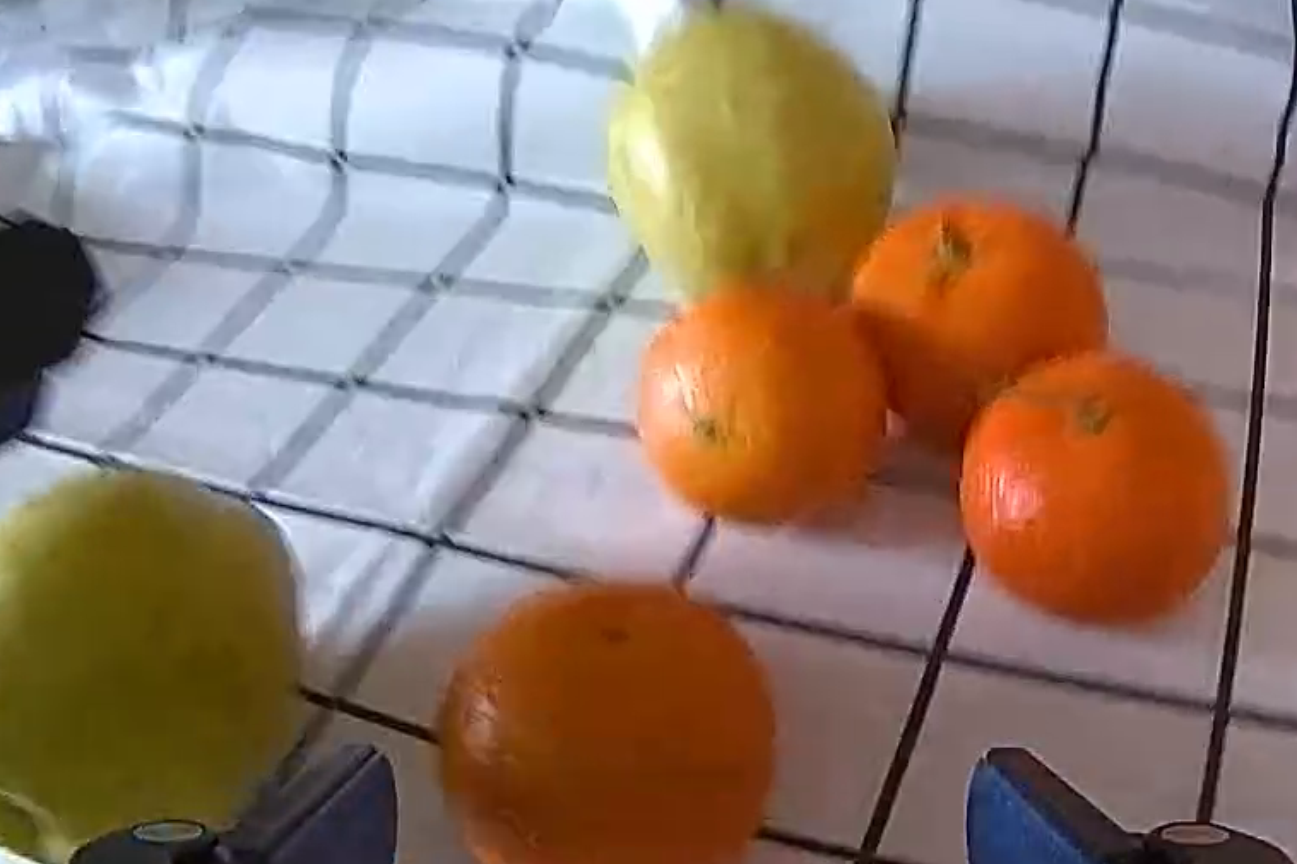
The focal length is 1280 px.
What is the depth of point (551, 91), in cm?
30.4
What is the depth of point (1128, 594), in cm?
18.8
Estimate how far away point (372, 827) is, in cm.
12.0
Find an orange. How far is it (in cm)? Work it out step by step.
Location: (610, 722)
Edges: (440, 748), (774, 748)
Size in pixels = 774 - 440 = 334 px
Actual size ≈ 4.5 cm
Depth = focal length * actual size / size in pixels = 1280 * 4.5 / 334 = 17.2 cm
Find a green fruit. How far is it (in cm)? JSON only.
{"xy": [106, 669], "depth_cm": 16.5}
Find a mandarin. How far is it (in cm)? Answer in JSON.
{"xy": [971, 291], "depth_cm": 21.5}
